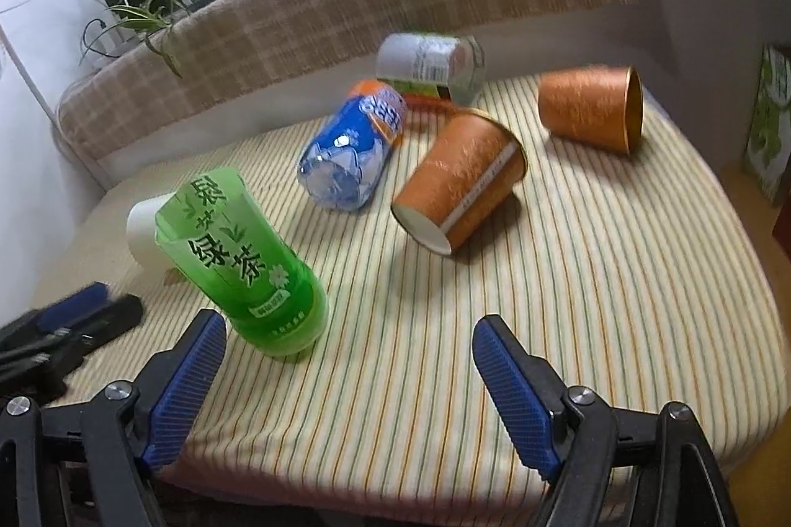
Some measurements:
To slide the green cut-bottle cup away from the centre of the photo, which side of it should I push, right or left? -> right
If you cut the picture in two and binned the half without the green cut-bottle cup, which half, left or right, did you bin? -> right
